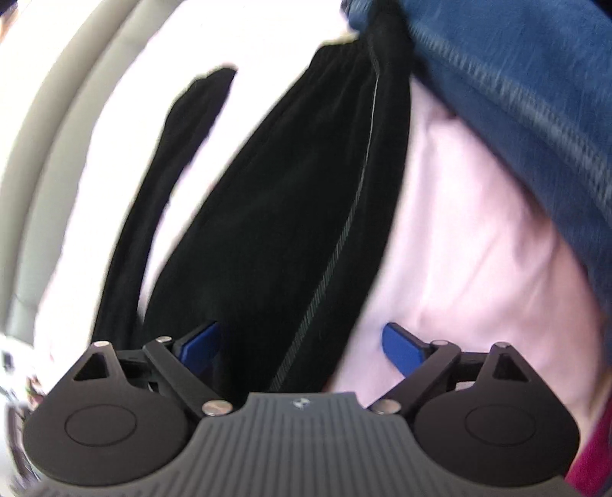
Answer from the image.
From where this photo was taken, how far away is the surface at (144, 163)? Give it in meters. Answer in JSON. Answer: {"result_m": 0.445}
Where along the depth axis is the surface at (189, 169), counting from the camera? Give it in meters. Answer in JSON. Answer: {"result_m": 0.323}
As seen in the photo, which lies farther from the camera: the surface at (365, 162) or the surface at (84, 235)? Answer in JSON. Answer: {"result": "surface at (84, 235)"}
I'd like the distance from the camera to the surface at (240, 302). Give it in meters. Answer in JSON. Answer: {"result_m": 0.207}
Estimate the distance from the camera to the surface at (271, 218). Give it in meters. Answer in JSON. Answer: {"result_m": 0.215}
